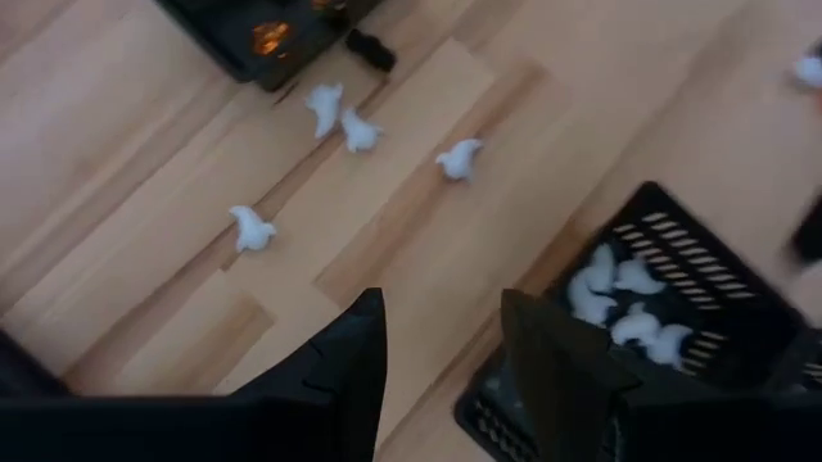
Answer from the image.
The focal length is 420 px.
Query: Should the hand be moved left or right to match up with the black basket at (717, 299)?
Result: The answer is right.
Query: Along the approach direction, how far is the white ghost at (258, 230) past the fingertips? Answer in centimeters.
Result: Something like 12.8 centimeters.
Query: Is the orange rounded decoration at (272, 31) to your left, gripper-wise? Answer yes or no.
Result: Yes.
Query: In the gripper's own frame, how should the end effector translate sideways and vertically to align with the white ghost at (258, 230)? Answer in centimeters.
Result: To center the white ghost at (258, 230) on the tool axis, the gripper moves 9.9 centimeters left and 2.3 centimeters down.
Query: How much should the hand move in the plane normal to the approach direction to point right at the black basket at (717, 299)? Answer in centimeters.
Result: The gripper should go 16.0 centimeters right and 5.8 centimeters down.
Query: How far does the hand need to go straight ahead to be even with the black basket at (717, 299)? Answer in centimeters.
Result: That'd be 10.9 centimeters.
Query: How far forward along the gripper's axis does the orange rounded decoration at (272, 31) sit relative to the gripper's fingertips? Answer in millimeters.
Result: 181 millimeters from the fingertips.
